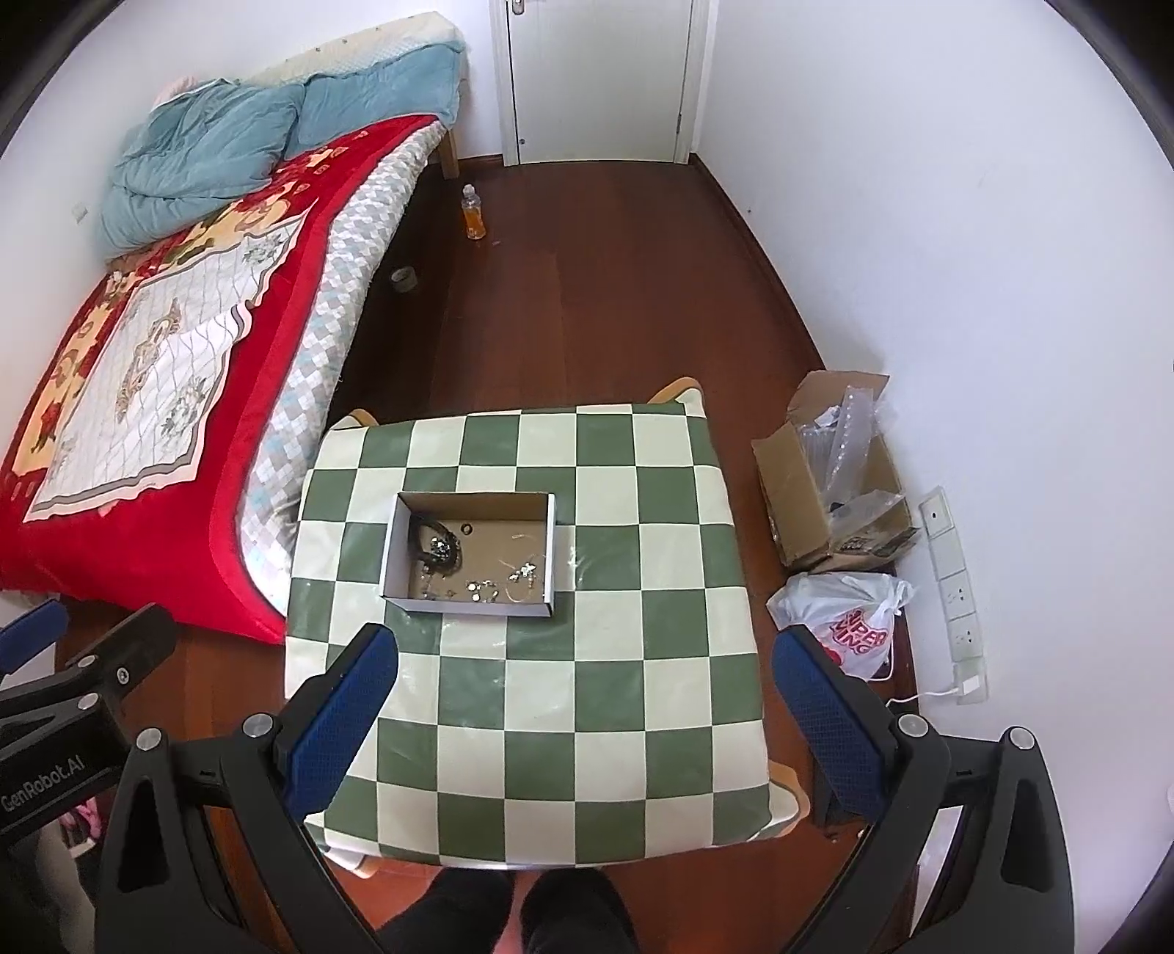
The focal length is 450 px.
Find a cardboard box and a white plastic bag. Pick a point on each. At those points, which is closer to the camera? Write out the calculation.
Cardboard box: at (511, 528), depth ≈ 53.9 cm
White plastic bag: at (850, 610), depth ≈ 74.8 cm
Compare the depths: 53.9 < 74.8
Closer: cardboard box
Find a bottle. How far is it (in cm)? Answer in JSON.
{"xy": [475, 223], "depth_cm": 143.7}
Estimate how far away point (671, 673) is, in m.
0.468
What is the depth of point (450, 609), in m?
0.470
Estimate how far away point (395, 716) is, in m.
0.440
